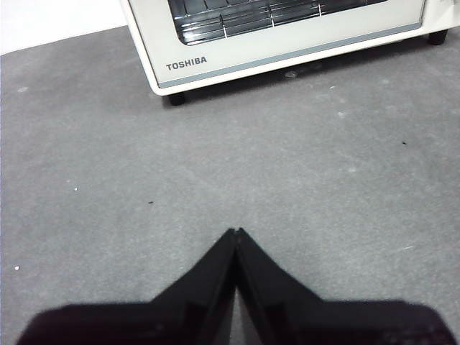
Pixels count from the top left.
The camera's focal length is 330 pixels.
How far should you strafe to line up with the oven at pixel [287, 36]?
1) 2.1 in to the left
2) 2.1 in to the right
Answer:
2
How far ahead of the fingertips, along the approach axis, is the oven at pixel [287, 36]?
1) 10.6 in
2) 6.1 in
Answer:
1
Give the up/down error between the gripper's forward axis and the oven at pixel [287, 36], measured in the wrist camera view.
1) 3.4 in down
2) 3.4 in up
Answer:
2
